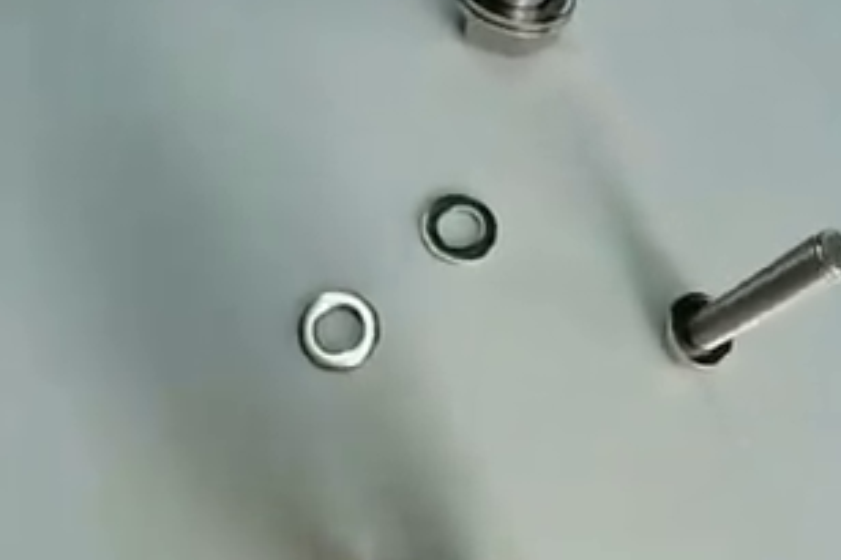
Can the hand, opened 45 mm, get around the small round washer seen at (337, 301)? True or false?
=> true
